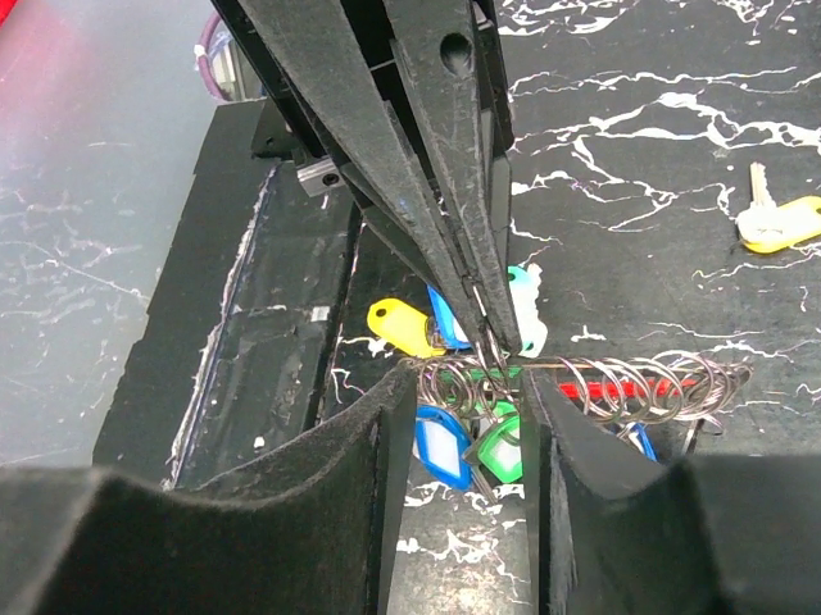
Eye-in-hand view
the yellow tag near (x=395, y=320) fingertip range: 14.8cm
